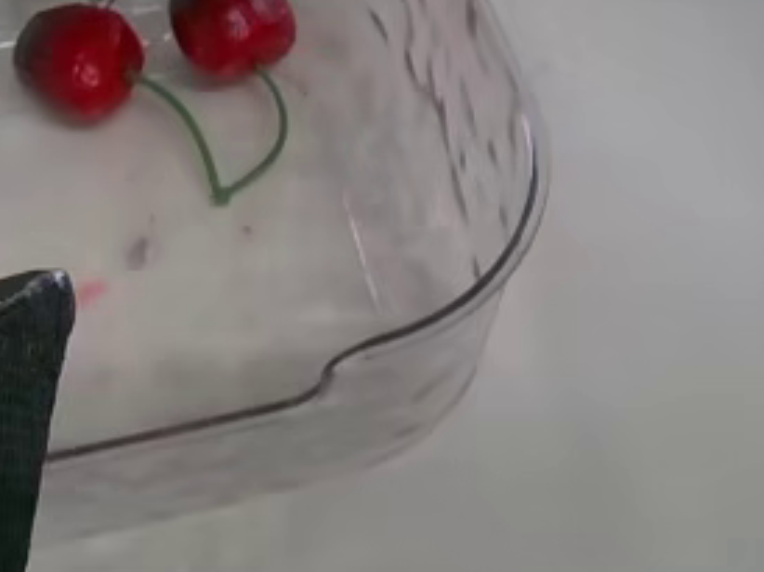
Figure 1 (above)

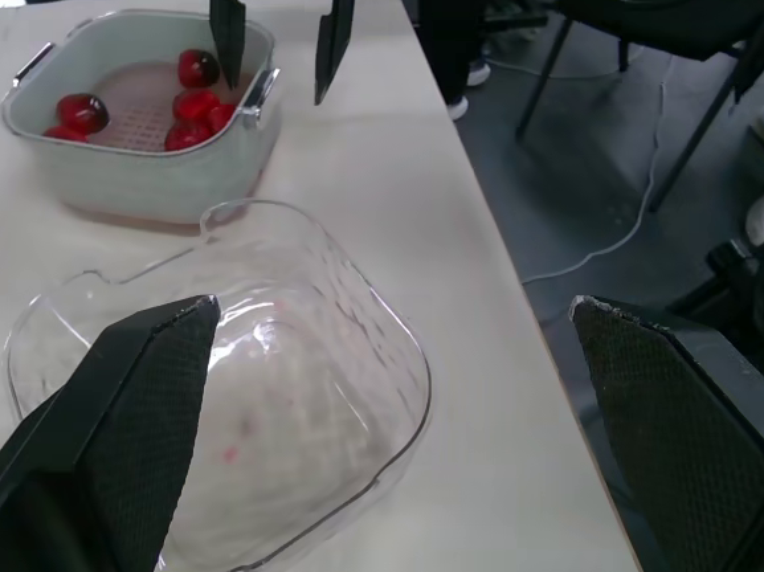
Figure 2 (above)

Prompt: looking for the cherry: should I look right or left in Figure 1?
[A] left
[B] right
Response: [A] left

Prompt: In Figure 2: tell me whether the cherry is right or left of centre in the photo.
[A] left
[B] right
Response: [A] left

